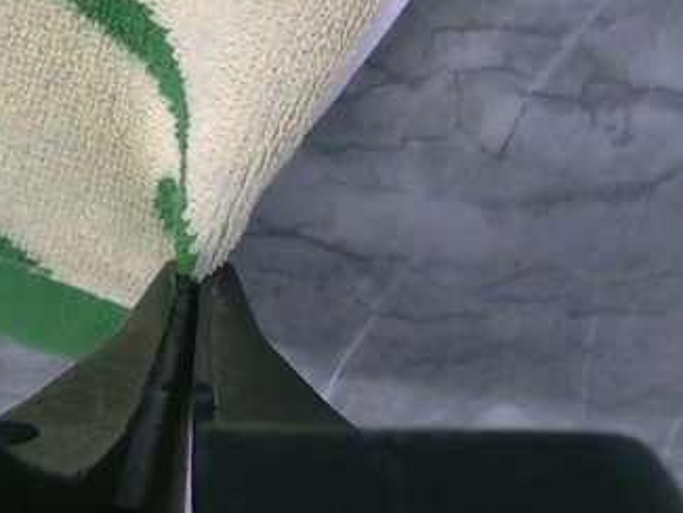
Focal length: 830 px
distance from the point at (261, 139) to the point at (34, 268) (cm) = 5
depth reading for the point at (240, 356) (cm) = 10
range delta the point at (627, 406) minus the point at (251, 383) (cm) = 9
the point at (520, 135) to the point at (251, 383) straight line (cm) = 8
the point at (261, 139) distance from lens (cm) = 13
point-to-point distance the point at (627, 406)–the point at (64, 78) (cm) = 13
